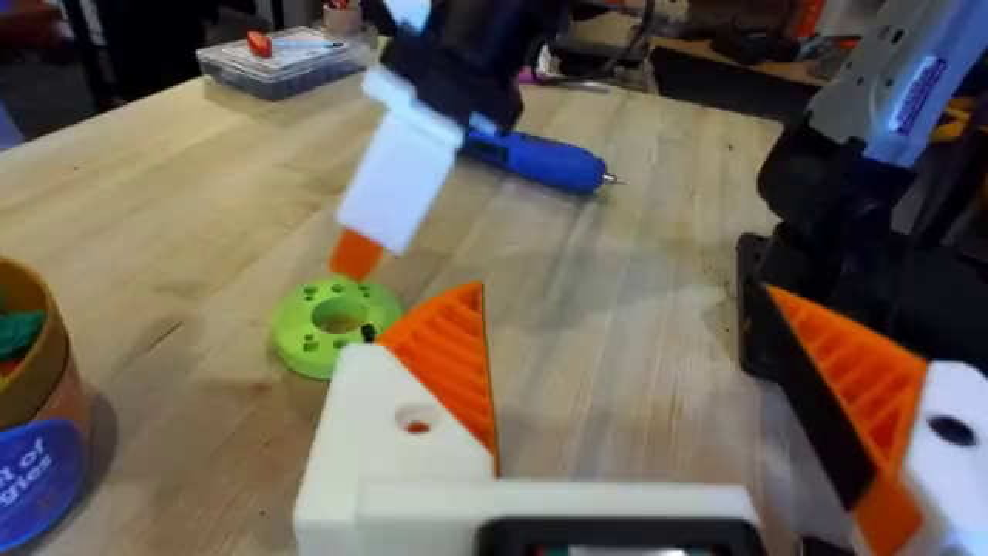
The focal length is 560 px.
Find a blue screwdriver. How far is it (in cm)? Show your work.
Position in the image: (547, 161)
Endpoints: (534, 179), (547, 140)
Size in the image = sqrt((547 - 534)^2 + (179 - 140)^2) = 41 px
Real size ≈ 4.3 cm
Distance = focal length * real size / size in the image = 560 * 4.3 / 41 = 58.7 cm
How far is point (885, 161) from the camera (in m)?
0.357
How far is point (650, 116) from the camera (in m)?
0.818
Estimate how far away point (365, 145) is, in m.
0.644
